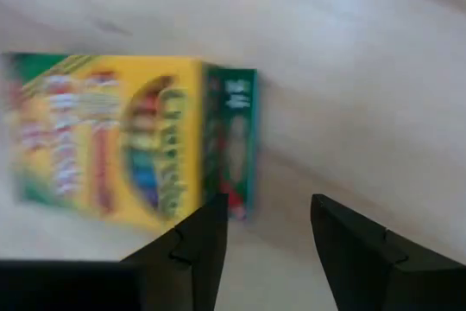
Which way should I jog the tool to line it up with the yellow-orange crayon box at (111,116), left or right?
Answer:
Left
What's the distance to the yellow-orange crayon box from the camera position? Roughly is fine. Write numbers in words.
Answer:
Ten centimetres
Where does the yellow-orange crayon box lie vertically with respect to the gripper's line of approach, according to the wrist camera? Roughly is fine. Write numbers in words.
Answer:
Three centimetres up
